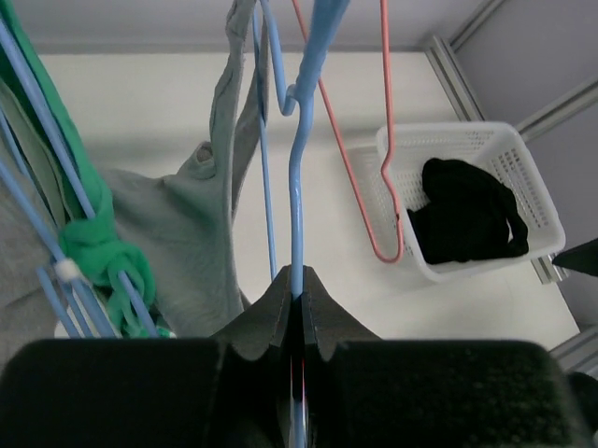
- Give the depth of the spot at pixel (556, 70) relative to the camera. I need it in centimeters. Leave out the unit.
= 72.4
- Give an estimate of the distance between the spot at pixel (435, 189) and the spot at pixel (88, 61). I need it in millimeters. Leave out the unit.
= 619
